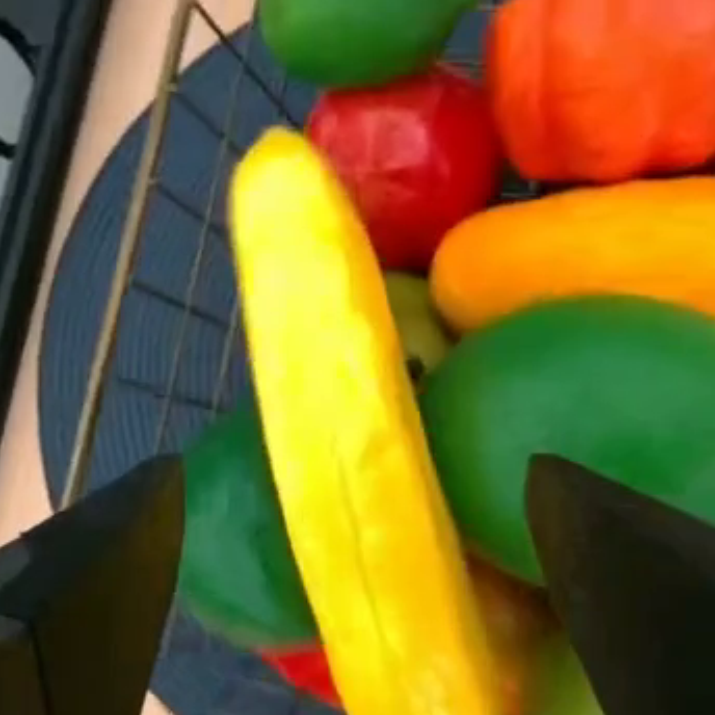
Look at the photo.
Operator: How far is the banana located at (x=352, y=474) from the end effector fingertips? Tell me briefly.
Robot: I'd put it at 3.1cm.
